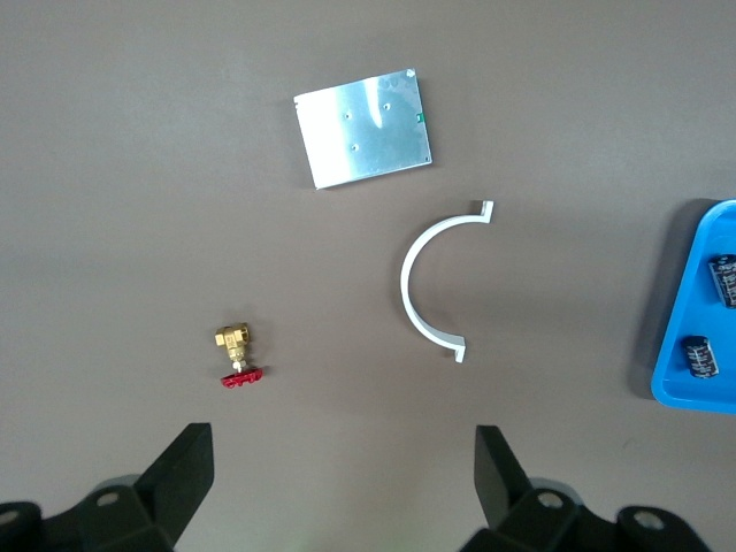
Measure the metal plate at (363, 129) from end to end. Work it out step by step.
Actual size ≈ 12.9 cm
Edge pixels: (304, 142), (423, 115)
Apparent size = sqrt((423 - 304)^2 + (142 - 115)^2) = 122 px
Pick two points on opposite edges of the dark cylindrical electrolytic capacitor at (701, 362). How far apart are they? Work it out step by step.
Actual size ≈ 5.3 cm
Edge pixels: (693, 336), (706, 377)
Apparent size = sqrt((706 - 693)^2 + (377 - 336)^2) = 43 px
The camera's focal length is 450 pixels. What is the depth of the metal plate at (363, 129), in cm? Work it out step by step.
Distance = focal length * actual size / apparent size = 450 * 12.9 / 122 = 47.6 cm
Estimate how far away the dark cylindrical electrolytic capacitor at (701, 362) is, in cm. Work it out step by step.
Distance = focal length * actual size / apparent size = 450 * 5.3 / 43 = 55.5 cm
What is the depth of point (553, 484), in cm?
61.4
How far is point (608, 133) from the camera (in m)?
0.509
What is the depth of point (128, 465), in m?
0.619
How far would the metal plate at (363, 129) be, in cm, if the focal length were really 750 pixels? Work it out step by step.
Distance = focal length * actual size / apparent size = 750 * 12.9 / 122 = 79.3 cm
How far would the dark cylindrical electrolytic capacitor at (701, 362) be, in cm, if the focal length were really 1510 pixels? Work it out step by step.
Distance = focal length * actual size / apparent size = 1510 * 5.3 / 43 = 186.1 cm
